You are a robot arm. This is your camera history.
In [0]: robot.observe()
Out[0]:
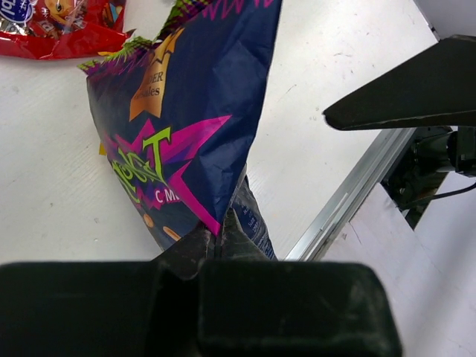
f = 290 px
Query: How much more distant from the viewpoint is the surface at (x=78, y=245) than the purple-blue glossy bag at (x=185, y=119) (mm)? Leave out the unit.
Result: 190
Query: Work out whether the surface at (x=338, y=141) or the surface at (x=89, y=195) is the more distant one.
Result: surface at (x=338, y=141)
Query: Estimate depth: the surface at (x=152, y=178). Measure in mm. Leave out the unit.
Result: 141
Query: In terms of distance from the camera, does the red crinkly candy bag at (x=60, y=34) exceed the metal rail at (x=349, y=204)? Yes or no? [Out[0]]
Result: no
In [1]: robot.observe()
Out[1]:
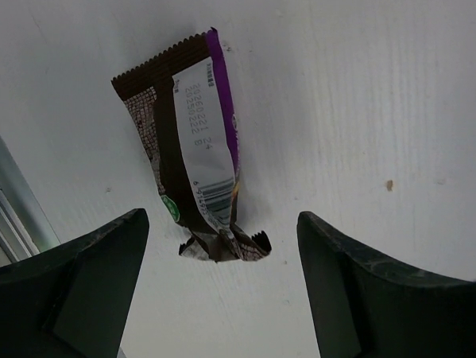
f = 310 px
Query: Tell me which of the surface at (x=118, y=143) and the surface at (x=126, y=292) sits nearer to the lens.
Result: surface at (x=126, y=292)
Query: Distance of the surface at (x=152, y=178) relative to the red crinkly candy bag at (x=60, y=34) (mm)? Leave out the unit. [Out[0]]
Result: 237
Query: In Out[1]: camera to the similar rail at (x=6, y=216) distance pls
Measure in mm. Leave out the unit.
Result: 188
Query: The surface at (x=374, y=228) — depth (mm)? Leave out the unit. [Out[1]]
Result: 194
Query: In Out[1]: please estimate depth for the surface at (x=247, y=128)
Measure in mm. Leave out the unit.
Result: 167
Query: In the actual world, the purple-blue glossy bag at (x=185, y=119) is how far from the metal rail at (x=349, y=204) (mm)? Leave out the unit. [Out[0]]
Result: 393
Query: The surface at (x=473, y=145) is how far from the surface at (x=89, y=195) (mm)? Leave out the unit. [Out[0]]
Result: 490
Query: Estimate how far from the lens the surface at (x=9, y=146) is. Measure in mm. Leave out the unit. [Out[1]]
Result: 170
